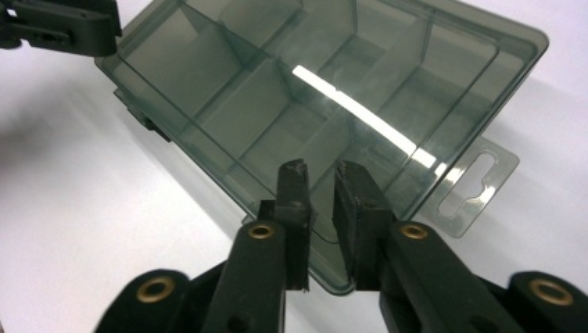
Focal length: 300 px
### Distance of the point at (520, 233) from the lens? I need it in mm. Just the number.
137

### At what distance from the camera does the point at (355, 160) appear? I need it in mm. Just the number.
165

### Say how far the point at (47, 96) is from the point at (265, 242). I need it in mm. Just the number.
287

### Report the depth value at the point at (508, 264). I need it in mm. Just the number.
134

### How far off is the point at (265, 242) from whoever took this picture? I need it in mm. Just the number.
66

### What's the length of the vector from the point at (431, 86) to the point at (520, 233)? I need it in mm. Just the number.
87

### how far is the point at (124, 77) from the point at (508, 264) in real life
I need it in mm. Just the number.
220

